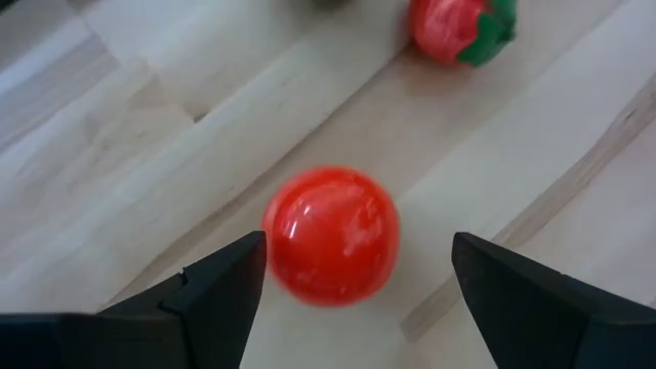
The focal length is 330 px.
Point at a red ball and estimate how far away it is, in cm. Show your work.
Position in the image: (330, 236)
Endpoints: (330, 167), (330, 305)
Size in pixels = 305 - 167 = 138 px
Actual size ≈ 4.9 cm
Depth = focal length × actual size / size in pixels = 330 × 4.9 / 138 = 11.7 cm
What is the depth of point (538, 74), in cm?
16.4
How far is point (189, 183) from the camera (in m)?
0.153
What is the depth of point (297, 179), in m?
0.122
